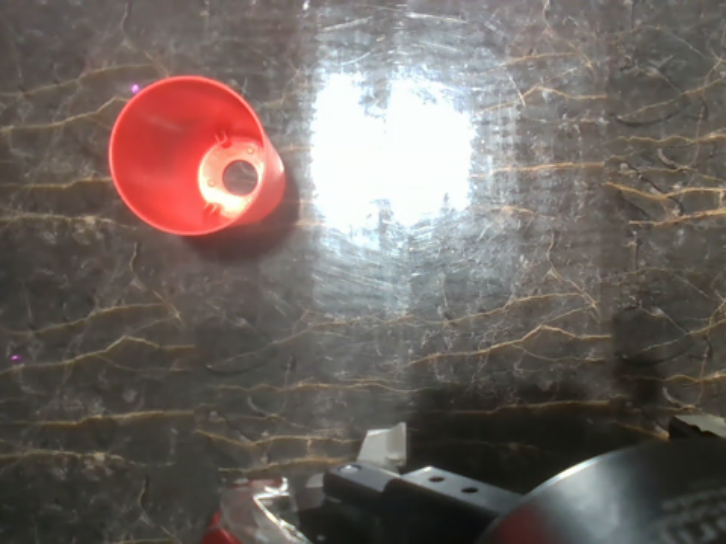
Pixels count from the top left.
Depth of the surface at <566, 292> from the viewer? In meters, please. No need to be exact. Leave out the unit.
0.42

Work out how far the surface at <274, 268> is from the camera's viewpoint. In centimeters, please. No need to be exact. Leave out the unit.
43

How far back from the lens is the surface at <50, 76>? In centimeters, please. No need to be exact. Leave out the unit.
44

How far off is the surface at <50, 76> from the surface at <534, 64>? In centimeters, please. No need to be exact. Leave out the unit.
30

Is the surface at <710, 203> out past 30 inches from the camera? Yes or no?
No.

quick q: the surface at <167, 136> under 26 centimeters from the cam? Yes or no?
No.

